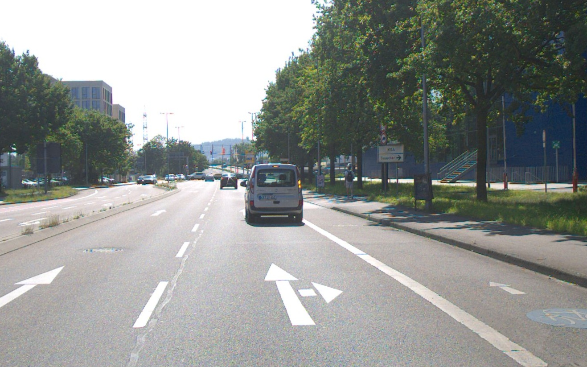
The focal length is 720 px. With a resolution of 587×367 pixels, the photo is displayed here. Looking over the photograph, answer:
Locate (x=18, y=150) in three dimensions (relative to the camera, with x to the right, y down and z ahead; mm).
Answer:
(-24750, -2796, 64971)

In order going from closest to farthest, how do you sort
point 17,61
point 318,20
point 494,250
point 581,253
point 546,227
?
point 581,253
point 494,250
point 546,227
point 318,20
point 17,61

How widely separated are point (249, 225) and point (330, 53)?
2908 centimetres

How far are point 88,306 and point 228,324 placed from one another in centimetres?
209

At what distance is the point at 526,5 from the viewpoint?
24065mm

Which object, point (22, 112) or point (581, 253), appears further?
point (22, 112)

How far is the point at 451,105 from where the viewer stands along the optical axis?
105ft

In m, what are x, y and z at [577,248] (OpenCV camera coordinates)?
(4.90, 1.07, 12.41)

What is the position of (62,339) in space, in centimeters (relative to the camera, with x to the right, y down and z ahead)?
(-212, 136, 664)

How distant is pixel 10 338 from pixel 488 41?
19808mm

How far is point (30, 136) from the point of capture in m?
65.7

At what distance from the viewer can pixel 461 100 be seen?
31.7 meters

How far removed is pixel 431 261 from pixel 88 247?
718 cm

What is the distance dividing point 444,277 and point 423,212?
1430 cm

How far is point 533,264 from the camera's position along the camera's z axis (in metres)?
11.2

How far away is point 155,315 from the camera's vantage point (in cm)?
777

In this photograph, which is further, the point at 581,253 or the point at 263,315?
the point at 581,253

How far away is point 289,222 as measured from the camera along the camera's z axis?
22.6 metres

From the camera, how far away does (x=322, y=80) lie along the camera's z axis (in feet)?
164

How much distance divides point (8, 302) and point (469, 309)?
17.6ft

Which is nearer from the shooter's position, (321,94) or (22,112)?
(321,94)

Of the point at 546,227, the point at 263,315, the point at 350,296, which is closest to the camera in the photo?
the point at 263,315

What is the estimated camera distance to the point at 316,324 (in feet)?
23.8
